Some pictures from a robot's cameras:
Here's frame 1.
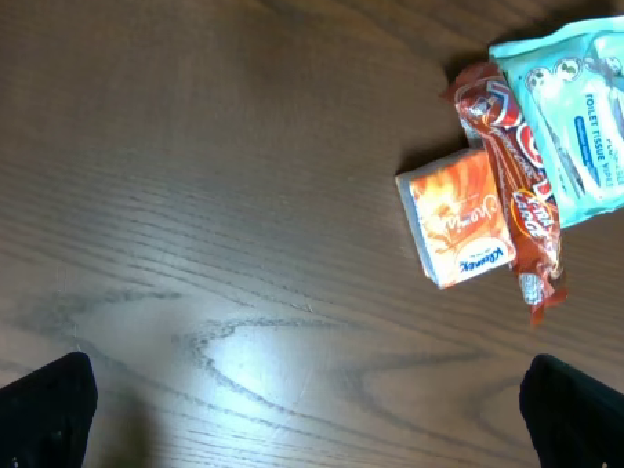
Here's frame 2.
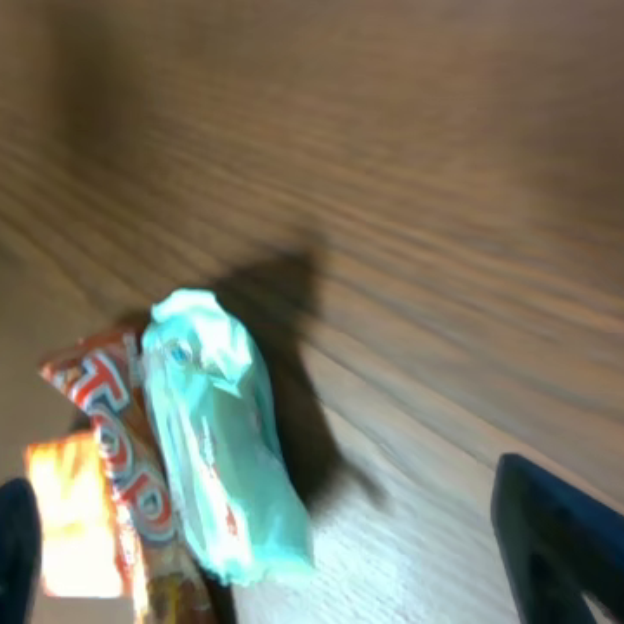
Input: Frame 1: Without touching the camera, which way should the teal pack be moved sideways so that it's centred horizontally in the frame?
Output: Left.
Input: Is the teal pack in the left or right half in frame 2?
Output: Left.
